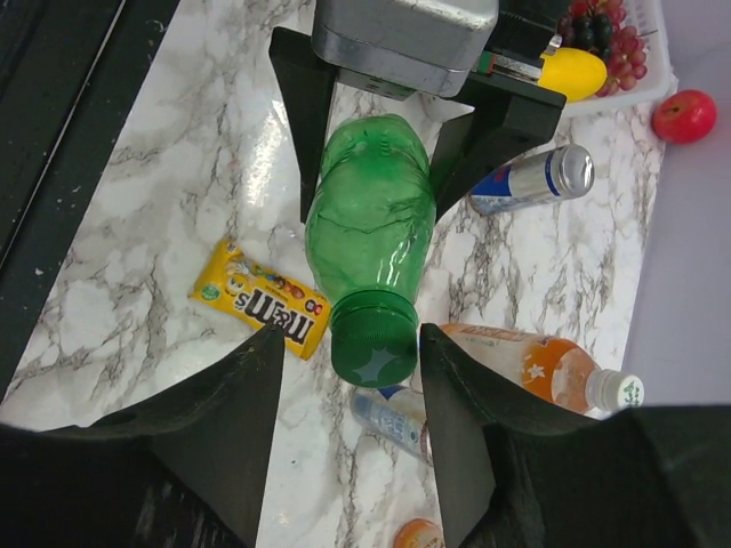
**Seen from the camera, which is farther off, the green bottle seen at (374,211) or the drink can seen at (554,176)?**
drink can

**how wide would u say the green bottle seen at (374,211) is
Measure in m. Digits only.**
0.050

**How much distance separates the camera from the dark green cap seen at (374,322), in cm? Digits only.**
14.8

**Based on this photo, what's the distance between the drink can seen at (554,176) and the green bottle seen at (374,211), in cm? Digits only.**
30.8

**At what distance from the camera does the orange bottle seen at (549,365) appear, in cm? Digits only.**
35.0

